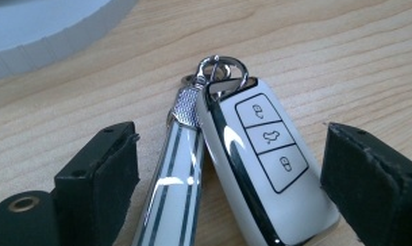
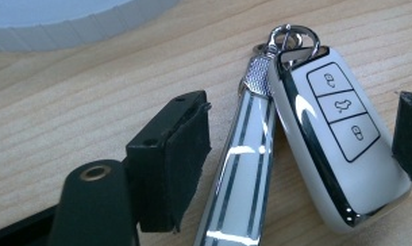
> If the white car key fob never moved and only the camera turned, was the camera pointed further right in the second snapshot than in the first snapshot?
no
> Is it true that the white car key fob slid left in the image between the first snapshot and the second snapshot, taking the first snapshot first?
no
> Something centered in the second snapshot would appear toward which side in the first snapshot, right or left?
left
